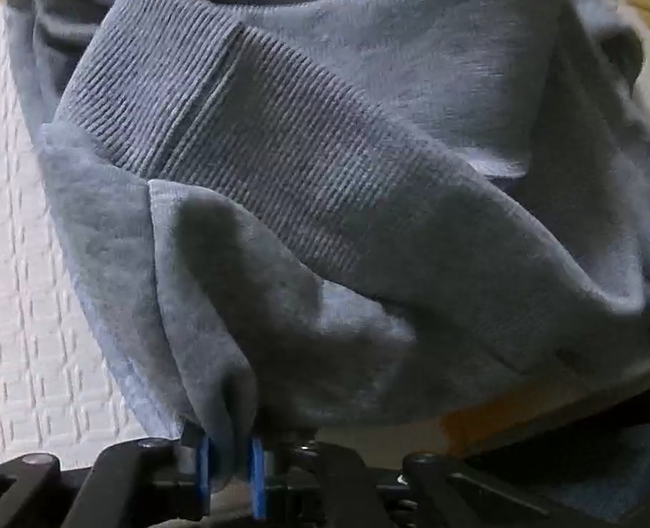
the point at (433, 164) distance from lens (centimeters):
13.9
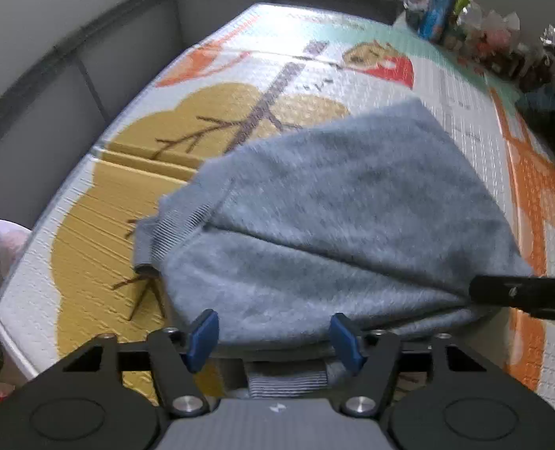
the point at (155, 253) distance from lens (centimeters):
20.3
